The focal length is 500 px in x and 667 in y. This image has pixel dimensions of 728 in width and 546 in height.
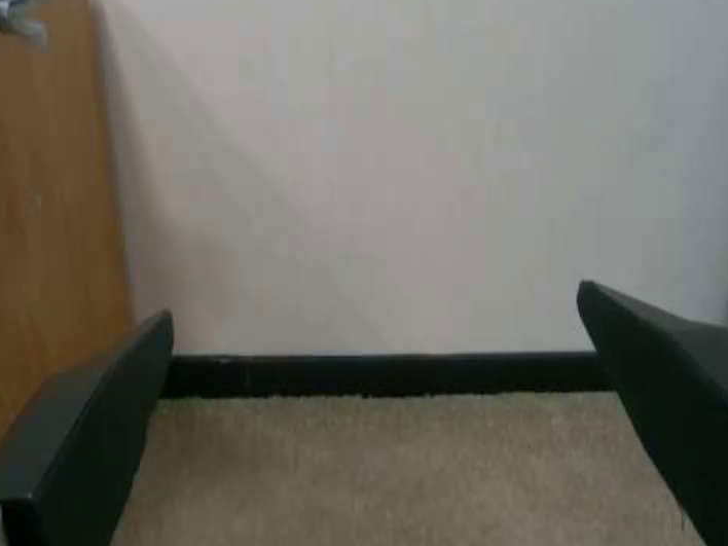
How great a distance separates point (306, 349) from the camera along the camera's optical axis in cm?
72.1

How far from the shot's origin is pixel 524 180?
0.651 m

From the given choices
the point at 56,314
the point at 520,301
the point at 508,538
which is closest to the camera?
the point at 56,314

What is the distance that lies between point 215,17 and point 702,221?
653mm

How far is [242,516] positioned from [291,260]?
248 millimetres

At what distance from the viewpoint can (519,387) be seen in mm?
757

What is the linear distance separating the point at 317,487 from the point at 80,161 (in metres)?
0.397

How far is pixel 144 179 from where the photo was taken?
24.58 inches

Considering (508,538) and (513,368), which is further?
(513,368)

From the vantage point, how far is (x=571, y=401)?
0.752m

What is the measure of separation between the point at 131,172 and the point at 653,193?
673 millimetres

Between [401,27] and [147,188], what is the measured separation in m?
0.351

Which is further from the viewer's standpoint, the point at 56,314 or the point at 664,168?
the point at 664,168

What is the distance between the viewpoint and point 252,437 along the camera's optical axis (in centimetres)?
67.9

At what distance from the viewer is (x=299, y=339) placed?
71.6cm

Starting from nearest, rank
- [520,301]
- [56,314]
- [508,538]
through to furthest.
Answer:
[56,314] < [508,538] < [520,301]

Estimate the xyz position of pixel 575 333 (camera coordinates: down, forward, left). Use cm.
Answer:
(6.5, 73.2, -30.1)

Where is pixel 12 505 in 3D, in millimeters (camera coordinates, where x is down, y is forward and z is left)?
(26, 73, 53)

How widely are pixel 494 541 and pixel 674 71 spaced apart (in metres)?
0.470

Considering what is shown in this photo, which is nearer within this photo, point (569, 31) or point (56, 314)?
point (56, 314)

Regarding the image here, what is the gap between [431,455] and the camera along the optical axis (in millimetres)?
674

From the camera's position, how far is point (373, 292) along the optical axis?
27.39 inches

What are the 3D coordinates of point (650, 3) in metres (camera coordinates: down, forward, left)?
(-0.233, 0.586, -0.329)
